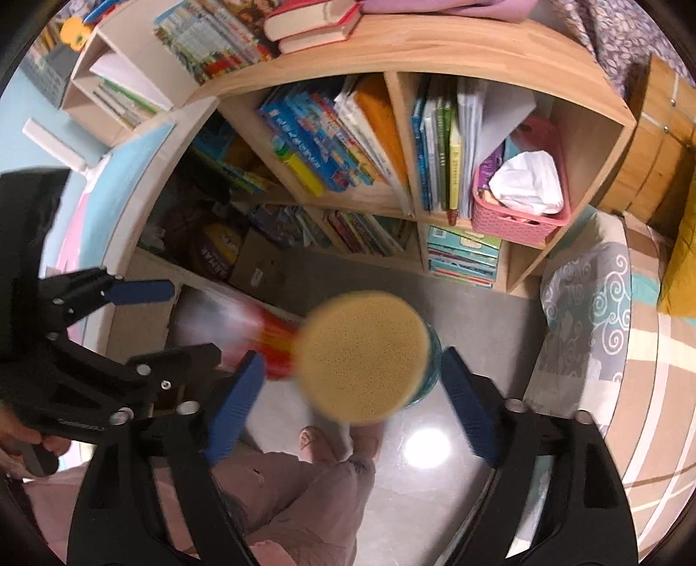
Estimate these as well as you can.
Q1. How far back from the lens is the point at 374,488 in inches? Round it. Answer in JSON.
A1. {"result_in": 28}

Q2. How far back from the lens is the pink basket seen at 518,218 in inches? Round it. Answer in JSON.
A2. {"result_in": 15}

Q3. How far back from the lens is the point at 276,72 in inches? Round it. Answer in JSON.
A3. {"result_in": 10}

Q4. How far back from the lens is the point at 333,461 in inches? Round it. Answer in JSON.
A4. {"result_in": 29}

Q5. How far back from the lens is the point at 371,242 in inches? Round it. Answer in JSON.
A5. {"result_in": 34}

